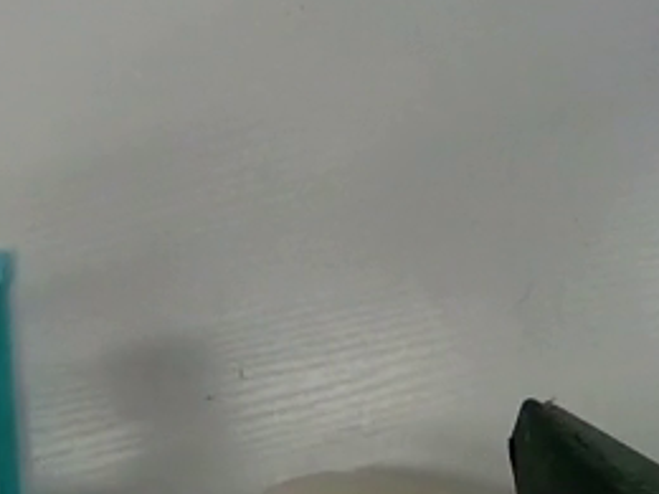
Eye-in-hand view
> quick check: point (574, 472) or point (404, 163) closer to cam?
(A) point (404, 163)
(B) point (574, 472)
(B)
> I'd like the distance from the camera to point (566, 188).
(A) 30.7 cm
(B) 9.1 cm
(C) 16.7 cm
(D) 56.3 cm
(A)
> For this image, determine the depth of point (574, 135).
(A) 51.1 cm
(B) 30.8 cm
(B)
